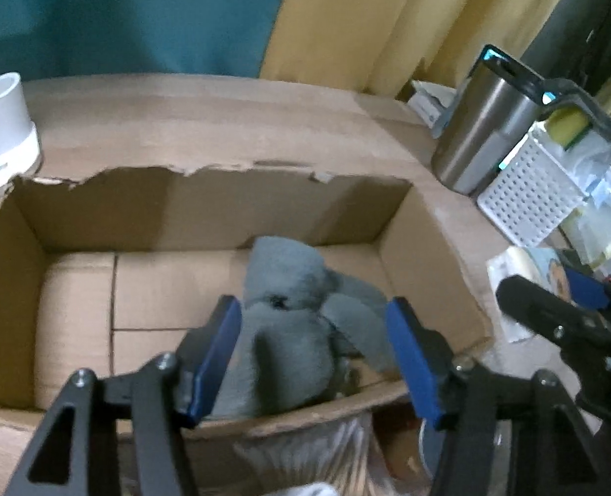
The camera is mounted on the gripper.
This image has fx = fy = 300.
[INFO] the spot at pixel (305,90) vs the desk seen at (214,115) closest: the desk seen at (214,115)
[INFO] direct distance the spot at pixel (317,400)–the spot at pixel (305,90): 383 millimeters
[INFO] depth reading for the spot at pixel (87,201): 131 millimeters
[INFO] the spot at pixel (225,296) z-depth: 117 millimeters
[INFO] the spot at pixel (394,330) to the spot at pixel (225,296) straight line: 67 millimeters
